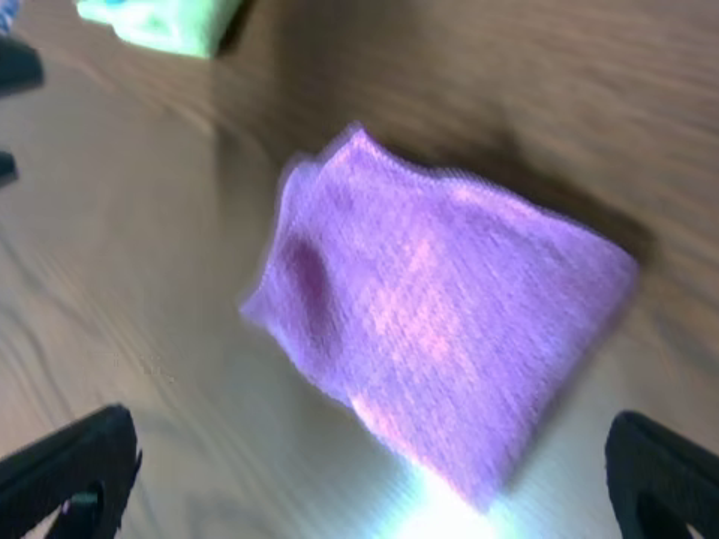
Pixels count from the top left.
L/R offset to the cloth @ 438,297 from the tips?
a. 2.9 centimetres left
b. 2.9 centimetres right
b.
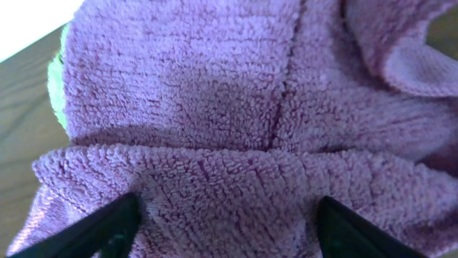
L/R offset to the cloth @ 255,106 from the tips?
1.1 centimetres right
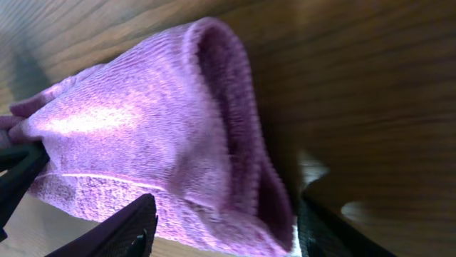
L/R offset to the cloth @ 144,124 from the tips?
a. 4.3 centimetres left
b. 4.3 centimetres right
a.
